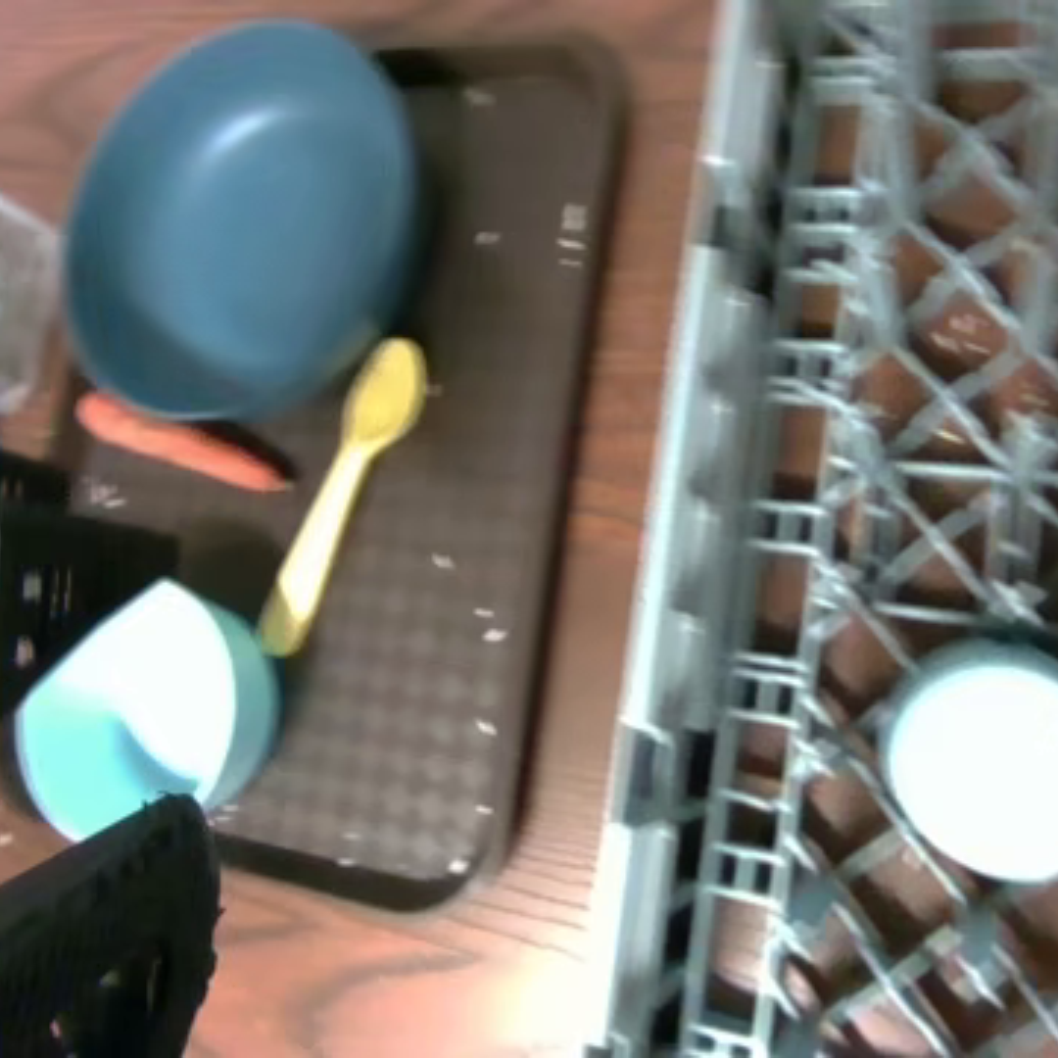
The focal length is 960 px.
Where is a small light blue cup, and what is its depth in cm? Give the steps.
Position in the image: (148, 718)
Edges: (46, 819), (251, 635)
Span in the image = √((251 - 46)² + (819 - 635)²) = 275 px
Physical span ≈ 13.1 cm
Distance from the camera = focal length × physical span / span in the image = 960 × 13.1 / 275 = 45.7 cm
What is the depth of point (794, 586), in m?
0.383
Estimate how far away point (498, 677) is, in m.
0.419
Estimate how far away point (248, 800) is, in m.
0.447
